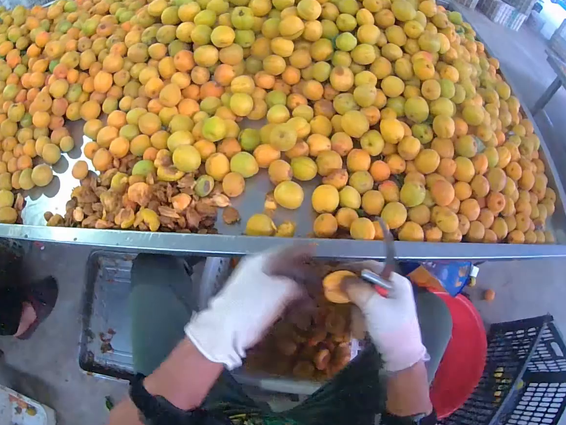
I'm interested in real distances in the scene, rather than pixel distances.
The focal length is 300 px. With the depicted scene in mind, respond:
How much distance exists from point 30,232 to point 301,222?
1.509ft

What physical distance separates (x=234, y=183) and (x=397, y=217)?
0.848ft

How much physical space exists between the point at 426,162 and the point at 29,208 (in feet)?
2.451

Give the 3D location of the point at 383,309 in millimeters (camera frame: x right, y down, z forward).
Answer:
(107, 100, 291)

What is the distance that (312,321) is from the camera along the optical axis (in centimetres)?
61.6

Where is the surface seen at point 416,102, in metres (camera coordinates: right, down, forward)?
(0.248, -0.204, 0.491)

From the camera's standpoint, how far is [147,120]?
1.597 ft

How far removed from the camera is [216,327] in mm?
250

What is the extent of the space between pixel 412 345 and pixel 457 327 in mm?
509

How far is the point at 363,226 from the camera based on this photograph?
1.392ft

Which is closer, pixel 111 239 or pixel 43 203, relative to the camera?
pixel 111 239

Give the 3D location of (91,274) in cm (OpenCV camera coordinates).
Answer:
(-56.5, 18.0, 74.6)

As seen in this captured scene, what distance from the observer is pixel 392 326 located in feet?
0.948

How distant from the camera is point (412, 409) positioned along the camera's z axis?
0.258 meters

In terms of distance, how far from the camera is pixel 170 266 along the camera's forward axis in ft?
1.473

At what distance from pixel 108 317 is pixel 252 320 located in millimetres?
670

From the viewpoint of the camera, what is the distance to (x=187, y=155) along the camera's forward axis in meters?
0.445

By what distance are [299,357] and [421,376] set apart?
0.328 metres

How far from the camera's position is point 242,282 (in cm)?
28.2
